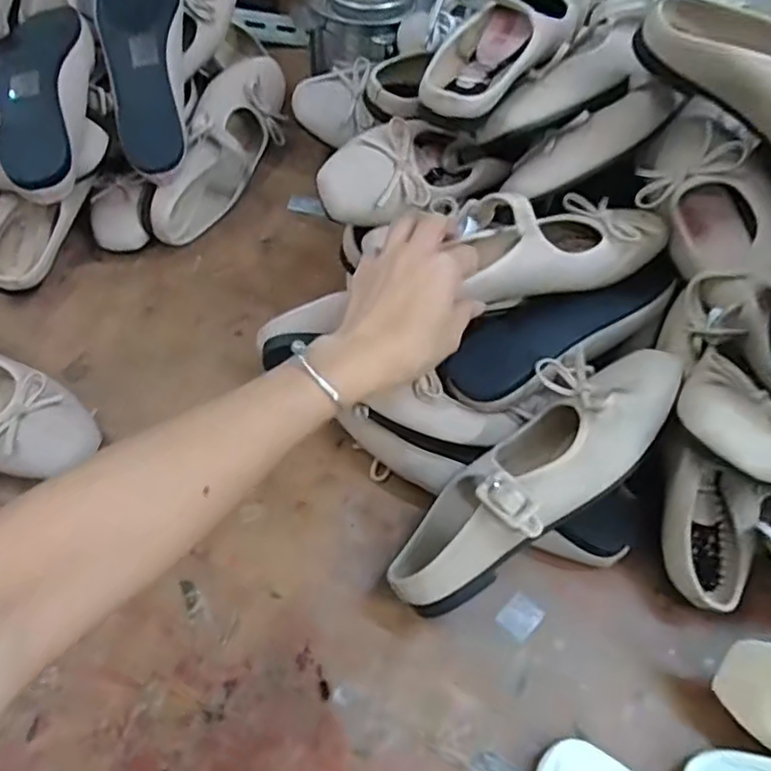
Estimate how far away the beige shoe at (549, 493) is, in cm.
41.6
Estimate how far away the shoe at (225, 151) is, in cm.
62.4
